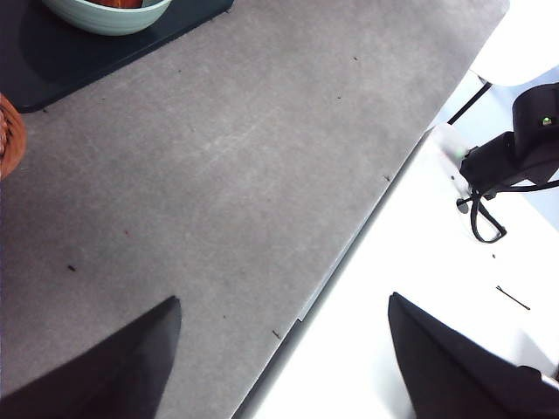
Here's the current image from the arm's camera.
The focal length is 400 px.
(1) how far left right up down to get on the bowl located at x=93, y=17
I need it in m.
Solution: 0.140 left; 0.101 up
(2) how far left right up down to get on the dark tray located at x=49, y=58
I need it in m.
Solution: 0.185 left; 0.073 up
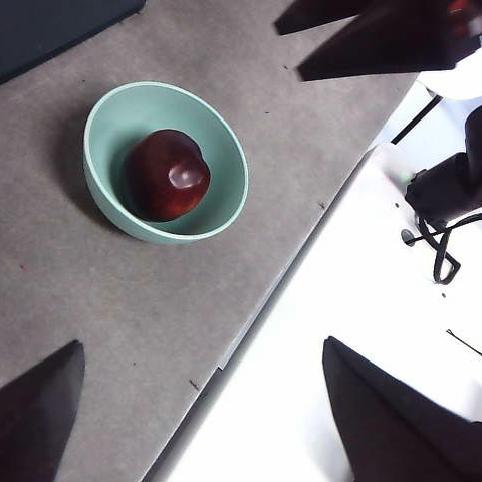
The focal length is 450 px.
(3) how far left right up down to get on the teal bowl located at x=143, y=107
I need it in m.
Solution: 0.048 left; 0.045 up
